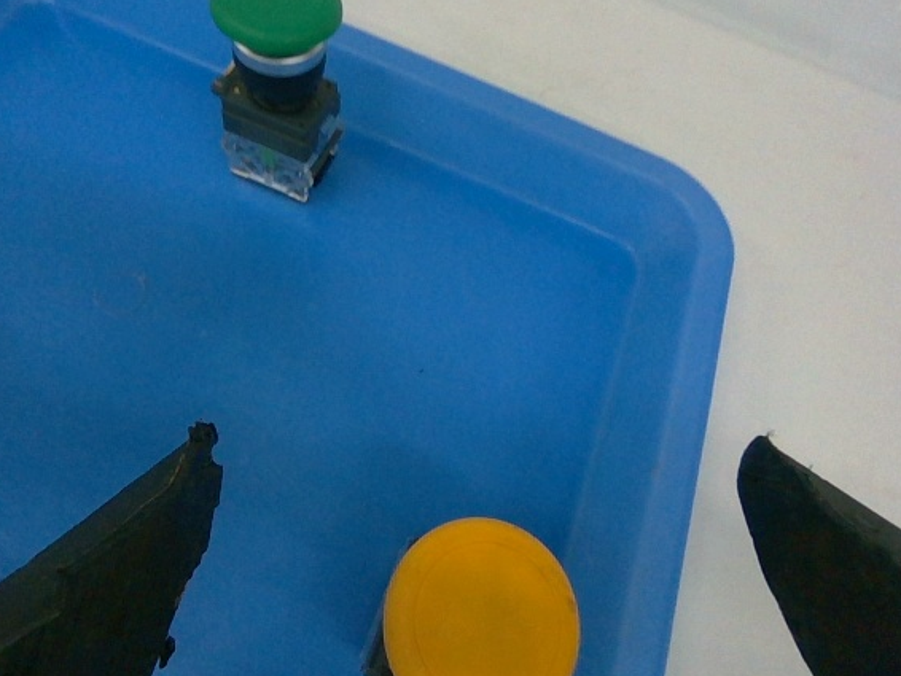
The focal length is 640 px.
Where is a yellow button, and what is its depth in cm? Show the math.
Position in the image: (481, 600)
Edge pixels: (384, 600), (577, 600)
Size in the image = 577 - 384 = 193 px
True size ~ 3.7 cm
Depth = focal length * true size / size in the image = 640 * 3.7 / 193 = 12.3 cm
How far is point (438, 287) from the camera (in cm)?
23.7
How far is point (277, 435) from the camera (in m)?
0.203
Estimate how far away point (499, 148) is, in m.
0.250
